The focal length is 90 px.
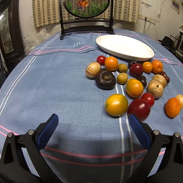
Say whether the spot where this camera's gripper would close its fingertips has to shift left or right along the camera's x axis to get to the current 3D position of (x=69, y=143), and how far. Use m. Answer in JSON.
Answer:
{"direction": "left", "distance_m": 0.037}

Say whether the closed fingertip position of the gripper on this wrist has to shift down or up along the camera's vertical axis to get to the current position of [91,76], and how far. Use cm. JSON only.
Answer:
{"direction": "up", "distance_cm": 6.6}

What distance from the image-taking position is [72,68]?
0.24m

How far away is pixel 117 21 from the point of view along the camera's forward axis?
863mm

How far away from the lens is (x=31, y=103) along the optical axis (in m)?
0.17

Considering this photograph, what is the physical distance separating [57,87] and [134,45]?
1.334 ft

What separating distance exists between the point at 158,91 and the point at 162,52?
40.2 cm

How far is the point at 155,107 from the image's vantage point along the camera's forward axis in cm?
15.0

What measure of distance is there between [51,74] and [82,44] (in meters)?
0.20

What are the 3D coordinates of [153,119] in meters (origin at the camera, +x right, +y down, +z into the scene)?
(0.123, 0.057, 0.133)

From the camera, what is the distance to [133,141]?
0.348 feet

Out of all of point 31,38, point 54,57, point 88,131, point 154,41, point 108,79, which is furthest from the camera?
point 31,38

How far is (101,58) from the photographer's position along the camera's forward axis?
23.3 cm

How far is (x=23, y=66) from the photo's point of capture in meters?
0.26

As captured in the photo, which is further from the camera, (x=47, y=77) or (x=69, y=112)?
(x=47, y=77)

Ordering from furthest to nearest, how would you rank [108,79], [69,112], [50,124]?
[108,79], [69,112], [50,124]

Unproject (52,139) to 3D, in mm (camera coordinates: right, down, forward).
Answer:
(-63, 79, 115)

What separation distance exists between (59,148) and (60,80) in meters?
0.16

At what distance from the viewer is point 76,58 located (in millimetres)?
272

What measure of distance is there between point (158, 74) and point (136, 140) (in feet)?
0.59

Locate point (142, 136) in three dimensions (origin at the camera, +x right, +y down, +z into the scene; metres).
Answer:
(0.051, 0.046, 0.067)

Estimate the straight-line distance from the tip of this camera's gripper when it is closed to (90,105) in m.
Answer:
0.03

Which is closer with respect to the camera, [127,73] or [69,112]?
[69,112]

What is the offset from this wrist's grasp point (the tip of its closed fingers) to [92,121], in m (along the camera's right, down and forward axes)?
(-0.001, 0.020, 0.010)

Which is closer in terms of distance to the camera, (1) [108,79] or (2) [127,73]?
(1) [108,79]

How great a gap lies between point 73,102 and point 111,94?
79 millimetres

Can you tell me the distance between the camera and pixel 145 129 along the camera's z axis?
67mm
